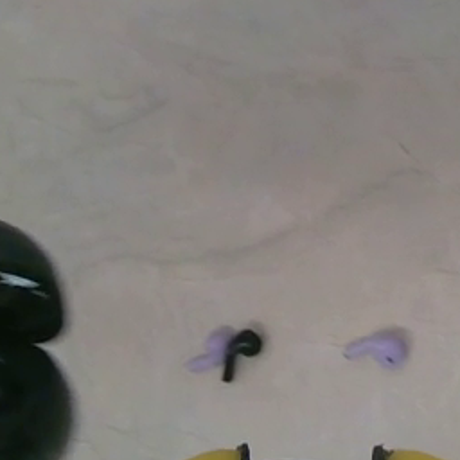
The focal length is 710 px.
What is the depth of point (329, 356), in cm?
37.7
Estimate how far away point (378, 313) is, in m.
0.37
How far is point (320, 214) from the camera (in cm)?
41.1
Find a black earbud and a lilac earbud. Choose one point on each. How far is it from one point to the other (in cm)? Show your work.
Black earbud: pixel (248, 342), depth: about 39.2 cm
Lilac earbud: pixel (385, 347), depth: about 35.6 cm
Gap across the image: about 7.2 cm
Depth gap = 39.2 - 35.6 = 3.6 cm
Distance = sqrt(gap across the image^2 + depth gap^2) = sqrt(7.2^2 + 3.6^2) = 8.0 cm
